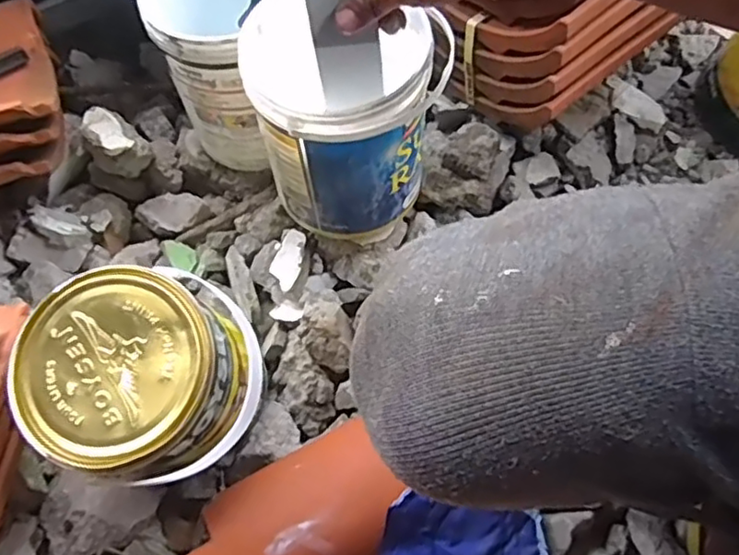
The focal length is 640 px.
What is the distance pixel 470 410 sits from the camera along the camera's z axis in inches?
10.70

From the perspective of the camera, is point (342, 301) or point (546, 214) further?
point (342, 301)

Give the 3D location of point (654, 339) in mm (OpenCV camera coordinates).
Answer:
(131, 28, 292)

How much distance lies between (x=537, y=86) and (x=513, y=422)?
44.5 centimetres

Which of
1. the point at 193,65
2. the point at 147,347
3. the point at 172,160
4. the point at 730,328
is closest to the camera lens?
the point at 730,328

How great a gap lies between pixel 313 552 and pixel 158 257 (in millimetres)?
407

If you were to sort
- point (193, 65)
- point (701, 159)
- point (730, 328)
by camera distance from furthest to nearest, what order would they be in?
point (701, 159)
point (193, 65)
point (730, 328)

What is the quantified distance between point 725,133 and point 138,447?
2.299ft

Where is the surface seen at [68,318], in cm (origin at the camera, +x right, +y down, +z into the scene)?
(-24.1, 3.3, 51.2)

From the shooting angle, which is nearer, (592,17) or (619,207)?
(619,207)

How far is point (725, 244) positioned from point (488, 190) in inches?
15.59

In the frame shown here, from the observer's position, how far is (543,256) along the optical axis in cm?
30.7

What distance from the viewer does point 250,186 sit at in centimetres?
80.7

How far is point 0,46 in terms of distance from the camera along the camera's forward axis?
733mm

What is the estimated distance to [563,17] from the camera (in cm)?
56.6

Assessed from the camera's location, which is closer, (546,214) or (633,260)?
(633,260)

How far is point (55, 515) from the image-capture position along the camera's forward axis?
63.7cm

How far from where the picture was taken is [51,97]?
760mm

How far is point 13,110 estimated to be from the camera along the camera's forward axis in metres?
0.619

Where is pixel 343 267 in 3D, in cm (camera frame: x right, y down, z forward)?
(-3.0, -1.1, 73.4)

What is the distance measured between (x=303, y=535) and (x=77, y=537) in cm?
24.6

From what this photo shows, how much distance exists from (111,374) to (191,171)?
0.376 m

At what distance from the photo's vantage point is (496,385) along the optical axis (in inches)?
10.75
